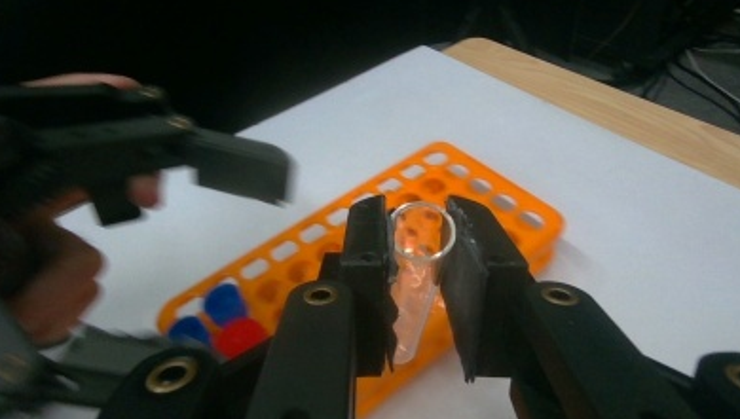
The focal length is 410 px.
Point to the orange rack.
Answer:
[505,218]

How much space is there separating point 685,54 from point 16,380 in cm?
202.8

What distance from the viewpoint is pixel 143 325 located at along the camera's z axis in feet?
1.01

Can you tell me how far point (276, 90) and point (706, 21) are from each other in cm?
161.2

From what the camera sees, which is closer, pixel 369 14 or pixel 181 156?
pixel 181 156

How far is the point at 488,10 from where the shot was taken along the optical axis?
1.42 m

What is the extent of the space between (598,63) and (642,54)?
14.6 cm

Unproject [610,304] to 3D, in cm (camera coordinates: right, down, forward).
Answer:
(15.7, 6.2, 26.6)

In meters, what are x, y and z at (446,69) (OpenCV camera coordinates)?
(0.094, -0.172, 0.502)

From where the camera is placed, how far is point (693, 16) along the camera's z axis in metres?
1.43

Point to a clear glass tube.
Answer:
[414,275]

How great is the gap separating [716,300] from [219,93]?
2.850ft

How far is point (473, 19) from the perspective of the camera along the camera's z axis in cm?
143.5

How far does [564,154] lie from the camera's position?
0.37 m

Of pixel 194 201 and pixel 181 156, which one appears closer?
pixel 181 156

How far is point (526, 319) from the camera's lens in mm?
68

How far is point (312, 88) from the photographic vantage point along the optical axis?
1072 mm

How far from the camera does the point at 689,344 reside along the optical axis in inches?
9.52

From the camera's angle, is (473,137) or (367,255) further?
(473,137)
